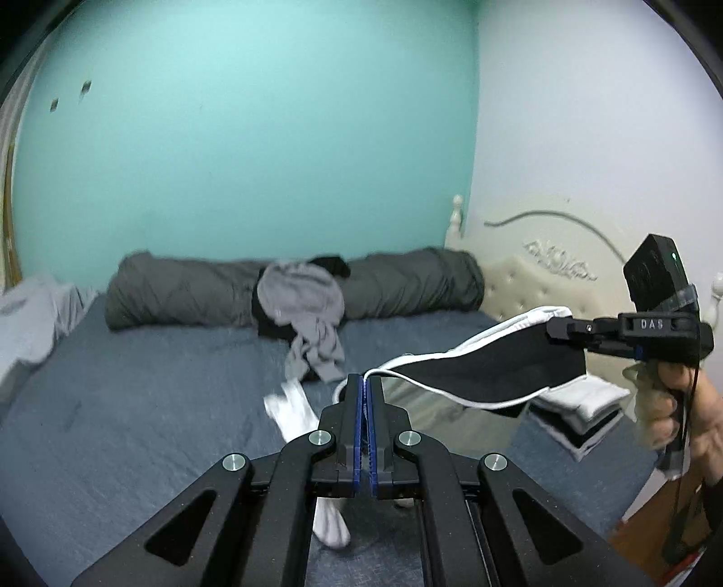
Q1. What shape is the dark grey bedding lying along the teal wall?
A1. It is a long, rounded roll, roughly like a cylinder.

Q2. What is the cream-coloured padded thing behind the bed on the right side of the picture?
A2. It is the bed's headboard.

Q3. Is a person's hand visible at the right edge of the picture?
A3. Yes, it is.

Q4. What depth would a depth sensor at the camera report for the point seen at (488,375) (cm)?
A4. 16.8 cm

